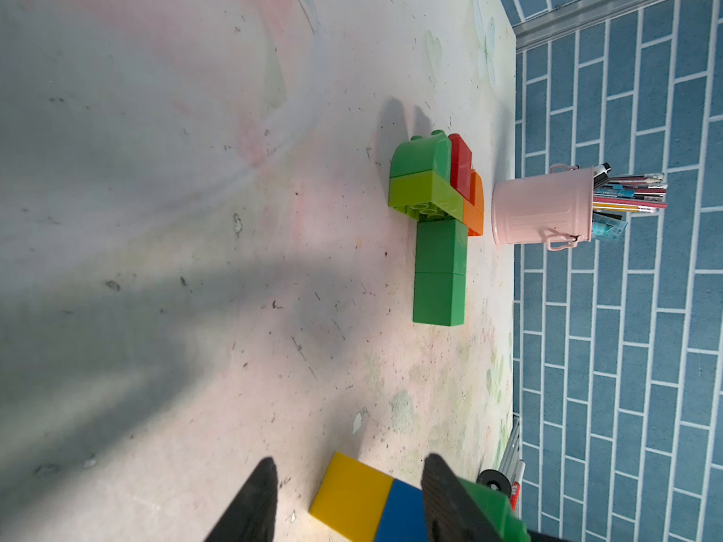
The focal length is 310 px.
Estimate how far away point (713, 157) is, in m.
0.494
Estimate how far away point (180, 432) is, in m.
0.112
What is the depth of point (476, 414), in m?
0.435
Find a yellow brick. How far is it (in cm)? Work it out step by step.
Pixel: (353, 494)
Edges: (320, 486), (382, 513)
Size in the image = √((382 − 320)² + (513 − 486)²) = 68 px
Actual size ≈ 3.6 cm
Distance = focal length × actual size / size in the image = 310 × 3.6 / 68 = 16.4 cm
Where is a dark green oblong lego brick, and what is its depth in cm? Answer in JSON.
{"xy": [424, 153], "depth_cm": 21.3}
